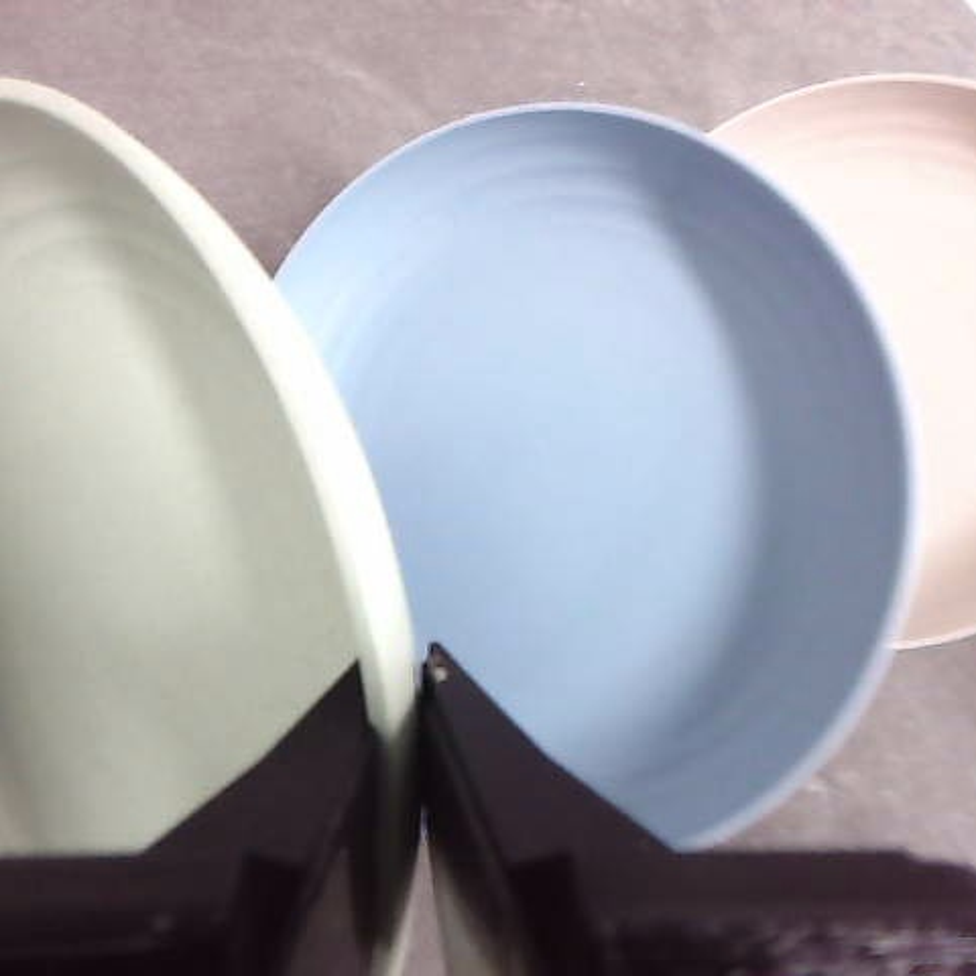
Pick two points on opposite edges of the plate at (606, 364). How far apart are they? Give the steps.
Real size ≈ 18.4 cm
Opposite edges: (500, 112), (774, 800)
Size in pixels = √((774 - 500)² + (800 - 112)²) = 741 px
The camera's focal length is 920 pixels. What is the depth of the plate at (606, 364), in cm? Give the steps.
Depth = focal length · real size / size in pixels = 920 · 18.4 / 741 = 22.8 cm
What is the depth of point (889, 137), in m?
0.332
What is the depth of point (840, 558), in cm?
20.7
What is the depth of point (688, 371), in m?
0.239
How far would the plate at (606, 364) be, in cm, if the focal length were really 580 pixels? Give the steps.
Depth = focal length · real size / size in pixels = 580 · 18.4 / 741 = 14.4 cm
